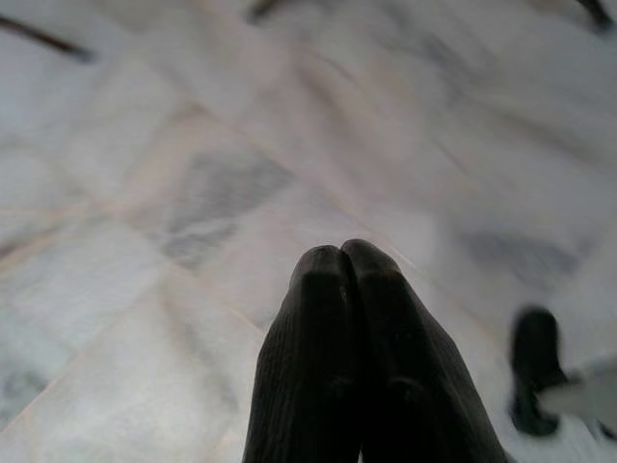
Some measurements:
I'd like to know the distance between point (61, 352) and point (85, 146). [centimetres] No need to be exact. 39 cm
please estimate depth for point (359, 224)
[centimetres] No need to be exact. 65 cm
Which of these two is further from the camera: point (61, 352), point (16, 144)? Point (16, 144)
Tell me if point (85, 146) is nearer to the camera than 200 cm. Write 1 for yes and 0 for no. 1
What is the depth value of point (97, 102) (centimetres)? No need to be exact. 79 cm
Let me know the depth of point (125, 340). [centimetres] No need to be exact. 66 cm
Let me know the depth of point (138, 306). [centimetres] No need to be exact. 66 cm
